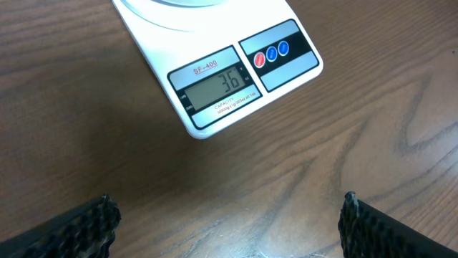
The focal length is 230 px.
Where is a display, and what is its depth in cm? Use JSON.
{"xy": [226, 82], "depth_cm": 20.4}
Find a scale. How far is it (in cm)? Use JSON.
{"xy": [230, 51], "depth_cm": 21.0}
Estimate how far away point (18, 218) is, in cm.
16.6
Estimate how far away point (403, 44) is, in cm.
27.6
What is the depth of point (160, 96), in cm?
20.8
